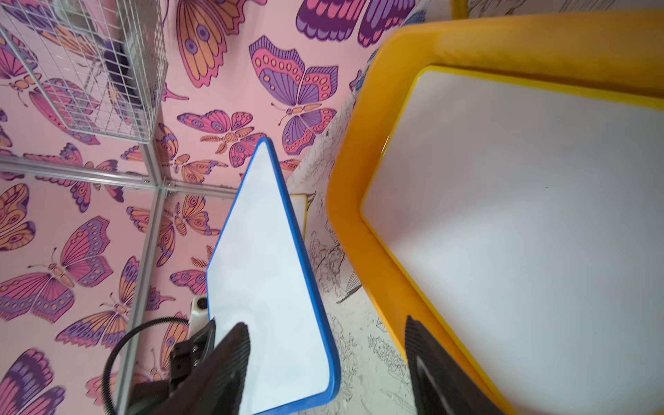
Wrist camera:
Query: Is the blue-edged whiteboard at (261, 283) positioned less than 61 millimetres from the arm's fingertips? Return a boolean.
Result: false
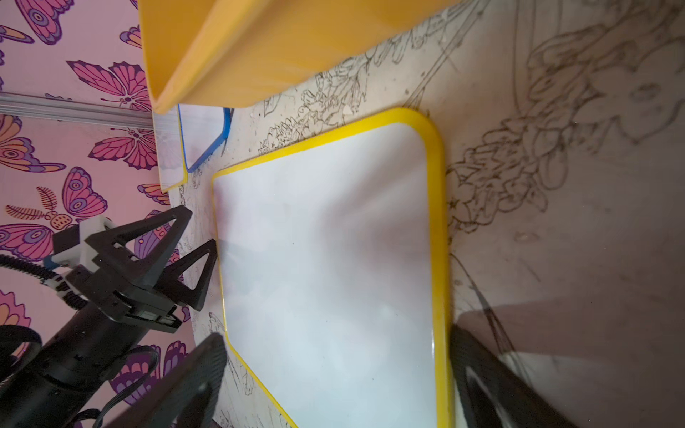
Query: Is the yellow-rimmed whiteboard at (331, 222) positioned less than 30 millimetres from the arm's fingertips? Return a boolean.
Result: false
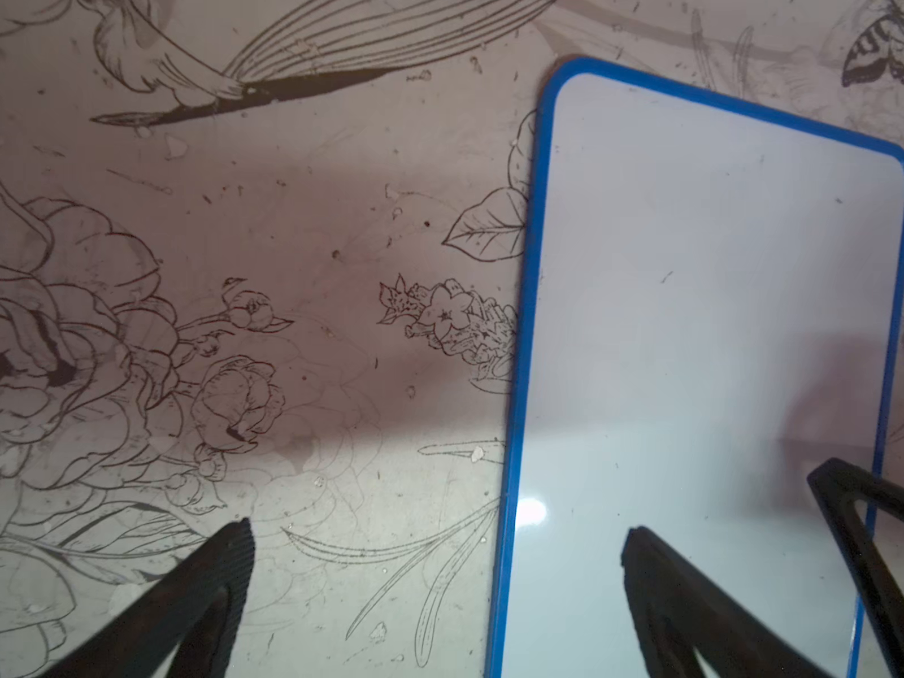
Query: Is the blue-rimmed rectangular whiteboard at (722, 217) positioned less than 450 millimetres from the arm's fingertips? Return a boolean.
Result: true
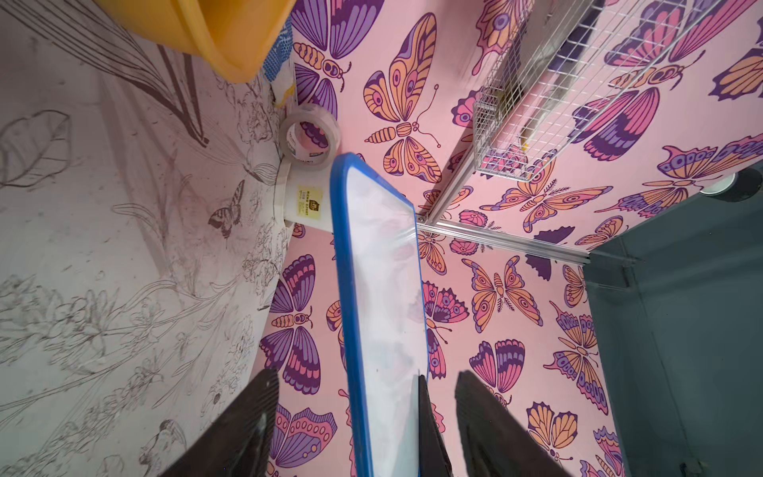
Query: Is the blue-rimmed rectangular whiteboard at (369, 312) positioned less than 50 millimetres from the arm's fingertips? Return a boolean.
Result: true
